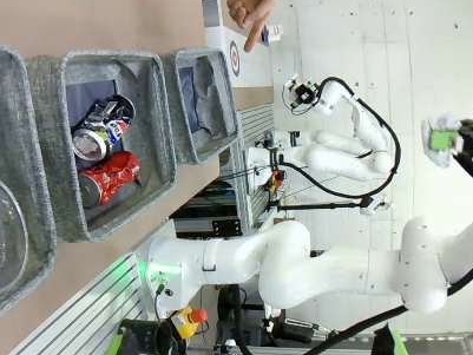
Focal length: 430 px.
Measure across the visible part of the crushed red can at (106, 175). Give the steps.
True size ≈ 4.3 cm
Endpoints: (101, 165), (116, 192)
Size in pixels = sqrt((116 - 101)^2 + (192 - 165)^2) = 31 px
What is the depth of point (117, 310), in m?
0.925
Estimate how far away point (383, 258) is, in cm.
88.8
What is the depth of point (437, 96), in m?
3.376
